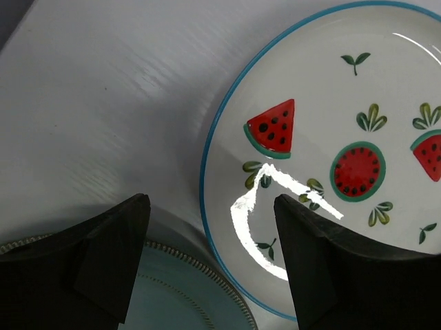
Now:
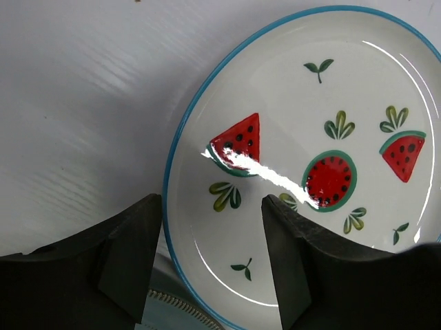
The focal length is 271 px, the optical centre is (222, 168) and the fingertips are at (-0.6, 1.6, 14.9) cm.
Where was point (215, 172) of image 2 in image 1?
[249, 151]
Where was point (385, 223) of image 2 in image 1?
[412, 220]
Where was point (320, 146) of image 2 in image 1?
[350, 137]
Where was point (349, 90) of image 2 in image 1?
[383, 84]
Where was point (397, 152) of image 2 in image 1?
[428, 150]
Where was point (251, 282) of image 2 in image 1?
[273, 261]
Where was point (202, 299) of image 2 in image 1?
[231, 273]
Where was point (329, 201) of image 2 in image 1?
[356, 191]
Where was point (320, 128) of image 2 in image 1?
[352, 119]
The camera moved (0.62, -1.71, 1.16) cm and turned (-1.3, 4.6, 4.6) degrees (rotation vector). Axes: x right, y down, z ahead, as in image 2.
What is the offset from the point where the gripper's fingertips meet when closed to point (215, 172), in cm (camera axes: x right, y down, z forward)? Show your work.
In image 1: (249, 151)
Lens distortion: small
Corrected for the turn = (249, 151) rotated by (1.3, -4.6, -4.6) degrees = (226, 144)
Shift in y = 144 − 172 = -28 px
Pixels from centre = 144 − 168 = -24 px
Depth = (focal length × move down − pixels from centre × move ahead) / shift = (271 × (-1.71) − (-24) × 1.16) / (-28) = (-463.41 − (-27.84)) / (-28) = -435.57 / (-28) = 15.6 cm
Right of the camera = (x − centre x) × depth / focal length = (215 − 222) × 15.6 / 271 = -0.4 cm
Down from the camera = (y − centre y) × depth / focal length = (172 − 168) × 15.6 / 271 = 0.2 cm
Offset = (right, down, depth) − fingertips = (-0.4, 0.2, 15.6) − (-0.6, 1.6, 14.9) = (0.2, -1.4, 0.7) cm
Would the fingertips close on that exact spot? maybe
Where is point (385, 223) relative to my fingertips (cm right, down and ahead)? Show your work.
In image 1: (412, 220)
Lens distortion: small
Corrected for the turn = (412, 220) rotated by (1.3, -4.6, -4.6) degrees = (384, 197)
Shift in y = 197 − 223 = -26 px
Pixels from centre = 197 − 168 = 29 px
Depth = (focal length × move down − pixels from centre × move ahead) / shift = (271 × (-1.71) − 29 × 1.16) / (-26) = (-463.41 − 33.64) / (-26) = -497.05 / (-26) = 19.1 cm
Right of the camera ≈ 11.7 cm
Down from the camera ≈ 3.9 cm
Offset = (right, down, depth) − fingertips = (11.7, 3.9, 19.1) − (-0.6, 1.6, 14.9) = (12.3, 2.3, 4.2) cm
Would the fingertips close on that exact spot? no
